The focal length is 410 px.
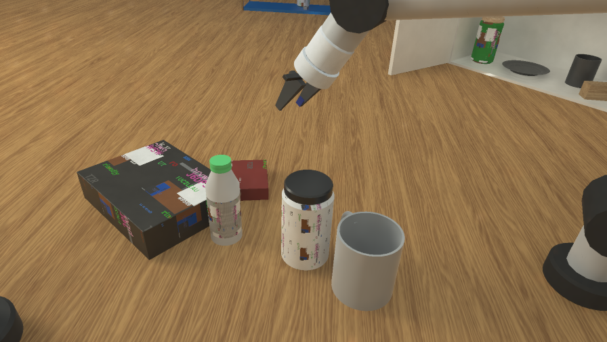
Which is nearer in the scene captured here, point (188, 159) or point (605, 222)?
point (605, 222)

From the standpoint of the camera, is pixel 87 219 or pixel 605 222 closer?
pixel 605 222

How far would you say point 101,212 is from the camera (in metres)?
0.674

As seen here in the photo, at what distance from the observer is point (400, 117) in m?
1.046

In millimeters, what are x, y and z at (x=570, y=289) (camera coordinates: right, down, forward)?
(362, 161, 554)

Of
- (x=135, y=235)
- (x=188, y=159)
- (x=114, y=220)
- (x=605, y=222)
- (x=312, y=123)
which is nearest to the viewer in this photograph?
(x=605, y=222)

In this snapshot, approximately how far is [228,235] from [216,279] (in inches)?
2.89

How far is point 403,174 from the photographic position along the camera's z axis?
2.695 ft

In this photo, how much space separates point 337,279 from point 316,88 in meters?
0.314

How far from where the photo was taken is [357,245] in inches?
23.03

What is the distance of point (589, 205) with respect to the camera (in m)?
0.526

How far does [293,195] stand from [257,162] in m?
0.278

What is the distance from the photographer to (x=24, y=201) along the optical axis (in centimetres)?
70.3

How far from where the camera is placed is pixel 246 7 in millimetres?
2040

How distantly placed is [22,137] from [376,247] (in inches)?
31.47

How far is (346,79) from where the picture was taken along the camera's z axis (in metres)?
1.266

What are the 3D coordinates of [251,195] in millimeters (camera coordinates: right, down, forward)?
(-92, 44, 723)

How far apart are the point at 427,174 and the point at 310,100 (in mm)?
423

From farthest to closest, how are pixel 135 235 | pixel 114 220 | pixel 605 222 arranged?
pixel 114 220, pixel 135 235, pixel 605 222

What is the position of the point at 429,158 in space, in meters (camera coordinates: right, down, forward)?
(0.272, -0.027, 0.878)

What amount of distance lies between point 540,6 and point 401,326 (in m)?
0.408

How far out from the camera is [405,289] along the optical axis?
57.0 centimetres
